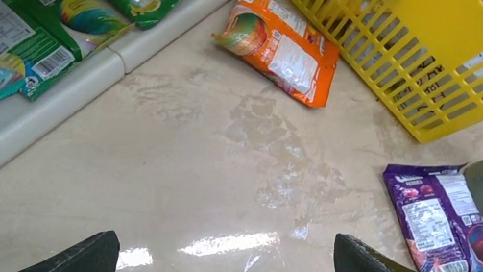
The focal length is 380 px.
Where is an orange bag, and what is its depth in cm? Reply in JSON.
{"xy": [272, 37], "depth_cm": 45.7}
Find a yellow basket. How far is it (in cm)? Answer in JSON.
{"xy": [436, 25], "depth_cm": 41.6}
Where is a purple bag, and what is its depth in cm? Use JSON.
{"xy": [453, 251], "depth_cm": 44.9}
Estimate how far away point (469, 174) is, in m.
0.531
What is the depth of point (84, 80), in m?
0.358
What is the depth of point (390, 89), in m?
0.520
